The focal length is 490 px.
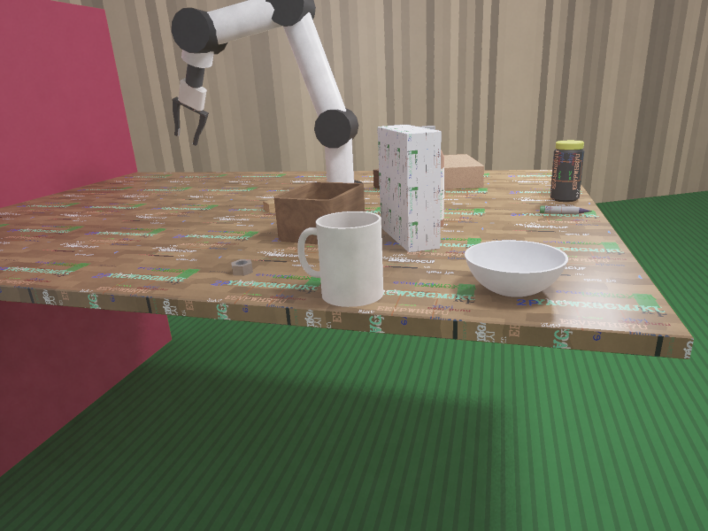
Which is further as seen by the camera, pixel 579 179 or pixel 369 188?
pixel 369 188

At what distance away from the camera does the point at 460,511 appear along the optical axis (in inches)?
50.06

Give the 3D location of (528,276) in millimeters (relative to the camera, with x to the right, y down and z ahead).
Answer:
(222, 14, 625)

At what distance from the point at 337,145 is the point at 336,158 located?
3.9 centimetres

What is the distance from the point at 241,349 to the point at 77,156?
0.973 meters

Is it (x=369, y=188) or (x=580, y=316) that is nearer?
(x=580, y=316)

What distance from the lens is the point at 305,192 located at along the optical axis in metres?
1.062

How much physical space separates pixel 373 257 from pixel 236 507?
993 millimetres

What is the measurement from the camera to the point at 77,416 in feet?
5.698

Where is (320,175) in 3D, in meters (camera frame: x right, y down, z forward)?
(-0.113, -0.305, 1.670)

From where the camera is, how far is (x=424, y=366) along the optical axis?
6.300 ft

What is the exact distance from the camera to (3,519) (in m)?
1.322

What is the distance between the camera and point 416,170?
82.7 cm

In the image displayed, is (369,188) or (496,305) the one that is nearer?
(496,305)

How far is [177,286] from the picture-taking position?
0.779 metres

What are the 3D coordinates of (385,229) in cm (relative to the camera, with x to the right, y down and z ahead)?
(6.4, -7.3, 100.0)

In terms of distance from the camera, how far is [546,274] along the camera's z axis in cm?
62.8

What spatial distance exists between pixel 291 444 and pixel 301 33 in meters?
1.177

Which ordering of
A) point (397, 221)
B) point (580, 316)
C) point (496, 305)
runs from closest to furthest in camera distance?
1. point (580, 316)
2. point (496, 305)
3. point (397, 221)

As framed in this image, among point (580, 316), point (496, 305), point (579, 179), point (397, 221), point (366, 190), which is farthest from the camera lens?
point (366, 190)

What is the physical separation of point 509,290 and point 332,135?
0.733m

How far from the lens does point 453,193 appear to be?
4.283 ft

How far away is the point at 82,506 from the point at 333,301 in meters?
1.156
